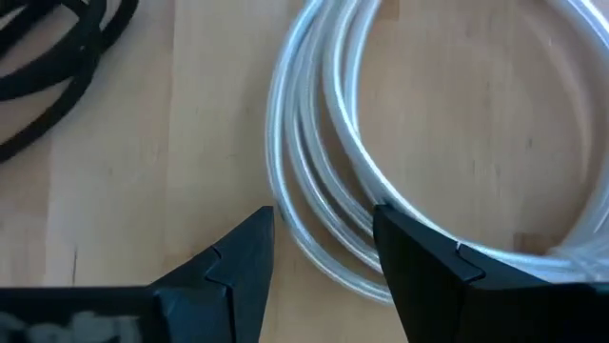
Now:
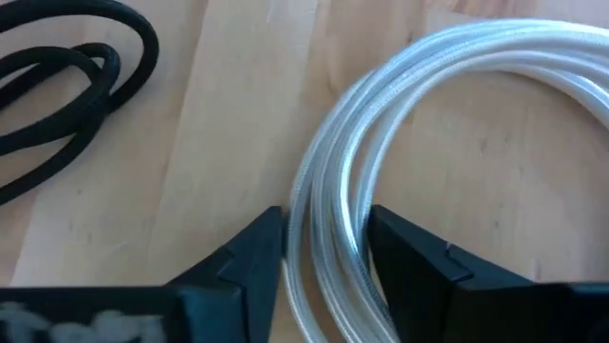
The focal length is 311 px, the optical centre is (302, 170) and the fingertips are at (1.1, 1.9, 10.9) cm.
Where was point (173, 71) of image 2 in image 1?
[157, 1]
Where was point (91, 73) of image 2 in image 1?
[77, 9]
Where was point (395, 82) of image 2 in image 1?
out of view
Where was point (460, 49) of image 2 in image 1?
out of view
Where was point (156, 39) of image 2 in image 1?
out of view
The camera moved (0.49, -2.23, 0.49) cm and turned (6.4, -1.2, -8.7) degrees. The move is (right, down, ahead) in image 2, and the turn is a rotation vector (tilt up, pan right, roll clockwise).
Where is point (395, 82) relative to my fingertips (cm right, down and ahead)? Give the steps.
Same point in image 1: out of view, so can't triangulate
Depth ≈ 9.9 cm
Right of the camera = (x − centre x) × depth / focal length = (395 − 302) × 9.9 / 311 = 3.0 cm
Down from the camera = (y − centre y) × depth / focal length = (82 − 170) × 9.9 / 311 = -2.8 cm
Offset = (right, down, depth) − fingertips = (3.0, -2.8, 9.9) − (1.1, 1.9, 10.9) = (1.9, -4.7, -1.0) cm
Would the fingertips close on that exact spot? no
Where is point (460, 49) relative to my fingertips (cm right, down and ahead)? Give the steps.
Same point in image 1: out of view, so can't triangulate
Depth ≈ 9.8 cm
Right of the camera = (x − centre x) × depth / focal length = (460 − 302) × 9.8 / 311 = 5.0 cm
Down from the camera = (y − centre y) × depth / focal length = (49 − 170) × 9.8 / 311 = -3.8 cm
Offset = (right, down, depth) − fingertips = (5.0, -3.8, 9.8) − (1.1, 1.9, 10.9) = (3.9, -5.7, -1.1) cm
Would the fingertips close on that exact spot? no
